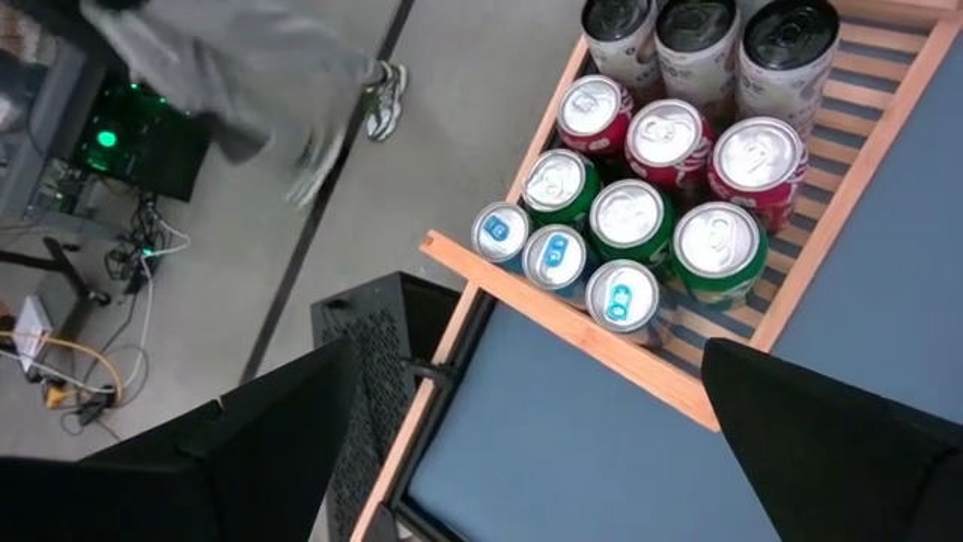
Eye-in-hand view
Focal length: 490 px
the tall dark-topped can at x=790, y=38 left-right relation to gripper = Right.
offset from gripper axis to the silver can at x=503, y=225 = 0.003m to the right and 0.040m down.
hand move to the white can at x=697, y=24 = 0.139m to the right, 0.106m up and 0.285m forward.
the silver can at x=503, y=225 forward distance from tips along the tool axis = 0.290m.
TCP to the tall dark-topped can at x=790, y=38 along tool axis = 0.248m.
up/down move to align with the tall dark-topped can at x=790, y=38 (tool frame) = 0.094m up.
